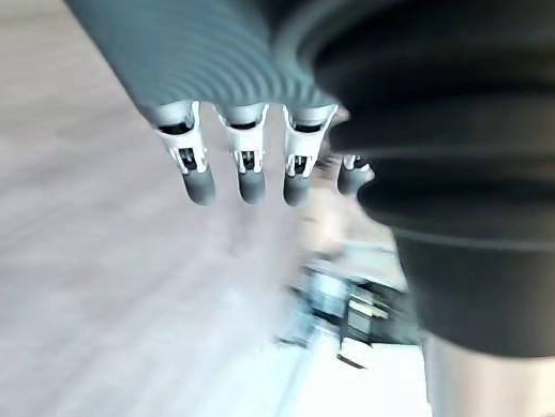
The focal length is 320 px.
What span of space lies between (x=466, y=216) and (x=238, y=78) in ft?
0.20

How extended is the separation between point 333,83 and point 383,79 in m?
0.01

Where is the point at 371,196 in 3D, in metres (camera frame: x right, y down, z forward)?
(0.023, -0.003, 0.082)

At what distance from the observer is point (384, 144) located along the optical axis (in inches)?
2.69

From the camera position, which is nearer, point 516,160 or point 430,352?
point 516,160

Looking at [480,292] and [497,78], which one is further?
[480,292]

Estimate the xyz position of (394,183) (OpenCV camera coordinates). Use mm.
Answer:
(27, -6, 77)

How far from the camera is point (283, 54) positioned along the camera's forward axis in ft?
0.23

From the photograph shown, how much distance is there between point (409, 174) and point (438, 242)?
2.2cm

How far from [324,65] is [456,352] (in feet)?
0.30

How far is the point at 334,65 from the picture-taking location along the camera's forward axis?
0.220ft

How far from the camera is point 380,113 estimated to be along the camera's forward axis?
0.222ft

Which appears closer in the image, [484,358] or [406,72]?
[406,72]

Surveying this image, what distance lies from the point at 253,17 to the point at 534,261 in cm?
8.2

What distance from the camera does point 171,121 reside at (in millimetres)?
114

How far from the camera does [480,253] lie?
0.08 meters

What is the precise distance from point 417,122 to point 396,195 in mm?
19

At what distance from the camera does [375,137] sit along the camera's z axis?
0.07 meters

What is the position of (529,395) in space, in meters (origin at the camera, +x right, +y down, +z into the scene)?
(0.074, 0.055, 0.093)

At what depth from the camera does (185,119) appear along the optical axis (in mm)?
117

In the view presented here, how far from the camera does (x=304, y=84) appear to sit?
8.2 cm
